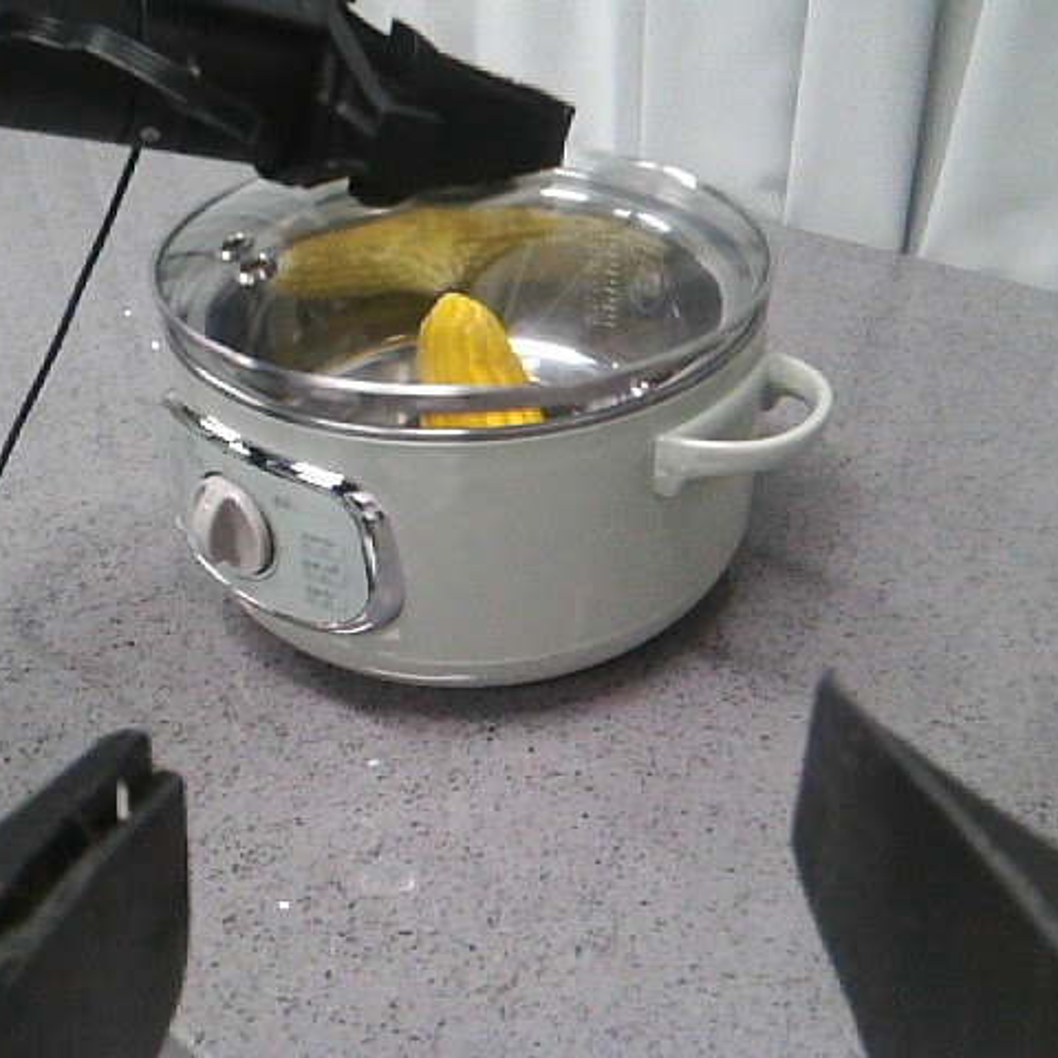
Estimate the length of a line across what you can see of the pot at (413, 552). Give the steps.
Real size ≈ 23.5 cm
Edge pixels: (171, 448), (828, 401)
Size in the image = sqrt((828 - 171)^2 + (448 - 401)^2) = 659 px
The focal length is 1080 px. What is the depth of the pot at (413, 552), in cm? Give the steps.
Distance = focal length * real size / size in the image = 1080 * 23.5 / 659 = 38.5 cm
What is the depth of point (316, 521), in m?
0.36
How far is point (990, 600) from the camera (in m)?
0.47
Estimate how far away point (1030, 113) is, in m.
0.64
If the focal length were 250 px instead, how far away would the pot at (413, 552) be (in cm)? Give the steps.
Distance = focal length * real size / size in the image = 250 * 23.5 / 659 = 8.9 cm
